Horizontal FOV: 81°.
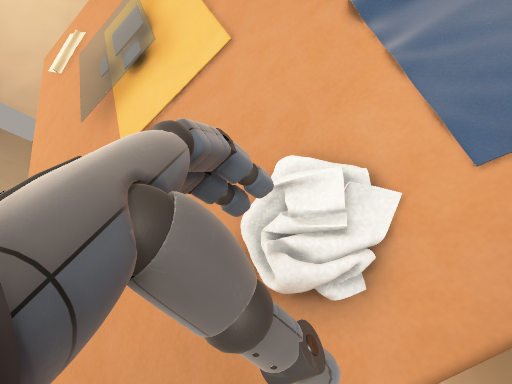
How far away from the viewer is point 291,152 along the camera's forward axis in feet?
1.17

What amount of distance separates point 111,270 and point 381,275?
245 mm

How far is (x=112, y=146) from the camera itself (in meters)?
0.08

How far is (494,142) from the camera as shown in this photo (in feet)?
0.79

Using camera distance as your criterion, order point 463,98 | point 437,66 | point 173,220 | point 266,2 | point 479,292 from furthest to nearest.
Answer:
point 266,2
point 437,66
point 463,98
point 479,292
point 173,220

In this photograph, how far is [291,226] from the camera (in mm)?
278

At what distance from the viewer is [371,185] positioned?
0.944ft

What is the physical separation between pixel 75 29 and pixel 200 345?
54.36 inches

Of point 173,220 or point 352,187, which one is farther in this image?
point 352,187

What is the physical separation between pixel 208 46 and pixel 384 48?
331 mm

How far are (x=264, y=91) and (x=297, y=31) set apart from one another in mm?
100

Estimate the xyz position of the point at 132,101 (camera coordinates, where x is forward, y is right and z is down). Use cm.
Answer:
(64.9, -26.7, -19.6)

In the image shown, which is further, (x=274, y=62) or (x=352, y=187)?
(x=274, y=62)

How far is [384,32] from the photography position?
1.116 feet

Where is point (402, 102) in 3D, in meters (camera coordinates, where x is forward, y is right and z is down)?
(0.300, 0.146, -0.089)

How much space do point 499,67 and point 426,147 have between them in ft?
0.29

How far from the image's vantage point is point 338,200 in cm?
26.9

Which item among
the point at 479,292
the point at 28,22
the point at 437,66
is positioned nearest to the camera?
the point at 479,292

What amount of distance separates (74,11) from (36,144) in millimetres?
2058

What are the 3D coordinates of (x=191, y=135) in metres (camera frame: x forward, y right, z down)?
(0.118, -0.025, -0.022)

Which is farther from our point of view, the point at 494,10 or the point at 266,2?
the point at 266,2

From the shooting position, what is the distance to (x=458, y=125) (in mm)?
260

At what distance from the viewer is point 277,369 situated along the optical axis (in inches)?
3.71
